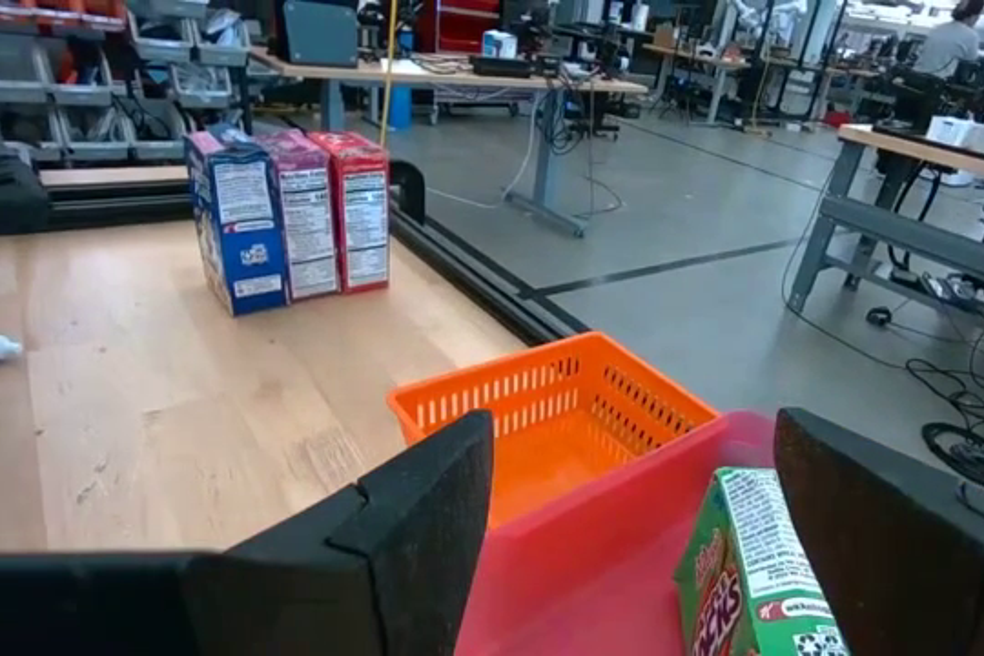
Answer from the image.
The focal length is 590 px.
What's the planar correction from the current tool axis to the green carton at pixel [753, 569]?

53 millimetres right and 98 millimetres down, then it's aligned.

